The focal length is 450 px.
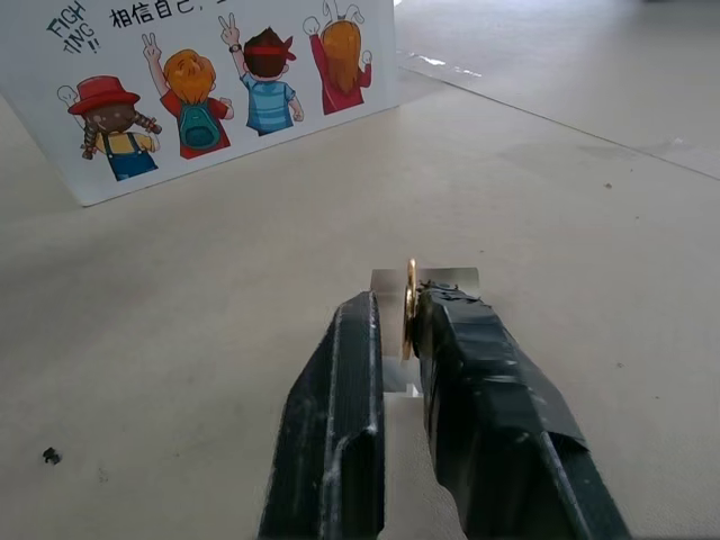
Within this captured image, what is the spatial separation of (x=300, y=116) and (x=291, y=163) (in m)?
0.028

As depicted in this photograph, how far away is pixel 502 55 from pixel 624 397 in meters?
0.233

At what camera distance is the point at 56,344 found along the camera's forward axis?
0.142 m

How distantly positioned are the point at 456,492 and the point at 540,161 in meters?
0.155

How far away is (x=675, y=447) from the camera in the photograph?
0.314 ft

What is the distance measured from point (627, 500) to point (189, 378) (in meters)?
0.110

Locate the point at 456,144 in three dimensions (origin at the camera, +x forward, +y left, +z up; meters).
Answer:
(0.201, -0.047, 0.057)

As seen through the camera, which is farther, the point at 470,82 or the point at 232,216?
the point at 470,82

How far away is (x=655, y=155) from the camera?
17.6 cm

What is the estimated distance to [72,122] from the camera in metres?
0.175

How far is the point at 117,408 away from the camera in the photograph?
12.1cm

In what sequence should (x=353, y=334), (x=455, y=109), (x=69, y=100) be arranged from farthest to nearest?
(x=455, y=109)
(x=69, y=100)
(x=353, y=334)

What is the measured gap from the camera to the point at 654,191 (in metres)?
0.160

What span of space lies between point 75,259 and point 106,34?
0.085 m

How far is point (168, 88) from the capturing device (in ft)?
0.603

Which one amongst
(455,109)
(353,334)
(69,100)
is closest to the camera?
(353,334)

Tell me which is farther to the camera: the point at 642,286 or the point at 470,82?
the point at 470,82

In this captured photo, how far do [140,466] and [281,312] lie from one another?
56mm

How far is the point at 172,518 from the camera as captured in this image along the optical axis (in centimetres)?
9.8

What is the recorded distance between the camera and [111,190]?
0.198 meters

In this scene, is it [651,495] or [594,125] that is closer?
[651,495]

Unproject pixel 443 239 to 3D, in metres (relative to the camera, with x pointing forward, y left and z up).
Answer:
(0.155, -0.032, 0.011)

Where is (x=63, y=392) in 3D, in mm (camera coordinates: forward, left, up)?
(128, 84, -35)
